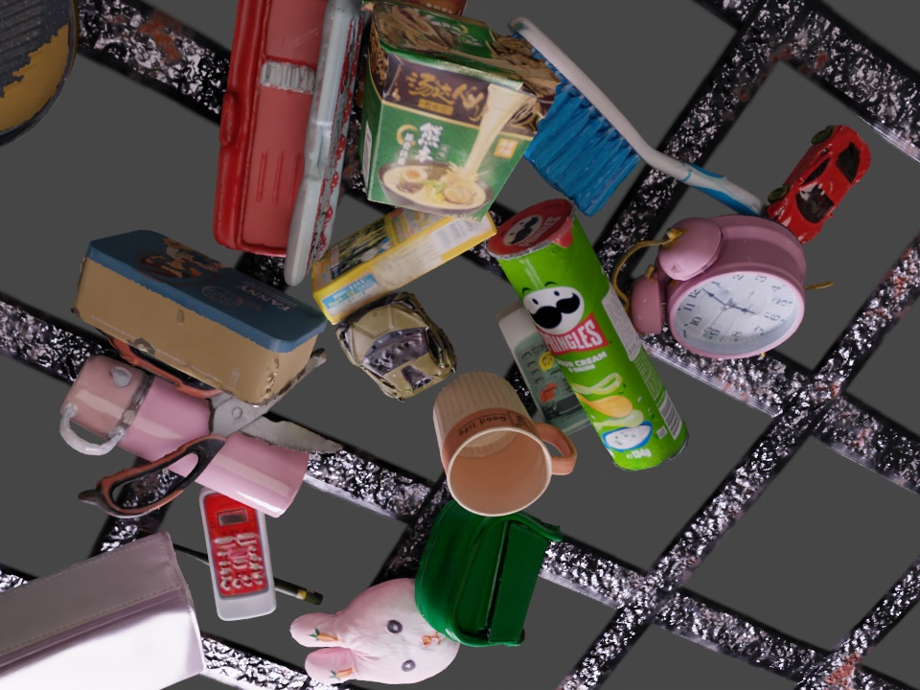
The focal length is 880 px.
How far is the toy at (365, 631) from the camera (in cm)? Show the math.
Edge pixels: (296, 641), (458, 642)
Real size across the view ≈ 15.7 cm
Size in pixels = sqrt((458 - 296)^2 + (642 - 641)^2) = 162 px
Depth = focal length * real size / size in pixels = 880 * 15.7 / 162 = 85.3 cm
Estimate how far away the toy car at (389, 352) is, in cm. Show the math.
Edge pixels: (367, 304), (424, 390)
Real size across the view ≈ 8.1 cm
Size in pixels = sqrt((424 - 367)^2 + (390 - 304)^2) = 103 px
Depth = focal length * real size / size in pixels = 880 * 8.1 / 103 = 69.2 cm
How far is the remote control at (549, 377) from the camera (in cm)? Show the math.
Edge pixels: (503, 311), (571, 434)
Real size across the view ≈ 12.1 cm
Size in pixels = sqrt((571 - 503)^2 + (434 - 311)^2) = 141 px
Depth = focal length * real size / size in pixels = 880 * 12.1 / 141 = 75.5 cm
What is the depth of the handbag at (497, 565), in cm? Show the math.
Edge pixels: (519, 512), (468, 646)
Real size across the view ≈ 13.1 cm
Size in pixels = sqrt((519 - 468)^2 + (646 - 512)^2) = 143 px
Depth = focal length * real size / size in pixels = 880 * 13.1 / 143 = 80.6 cm
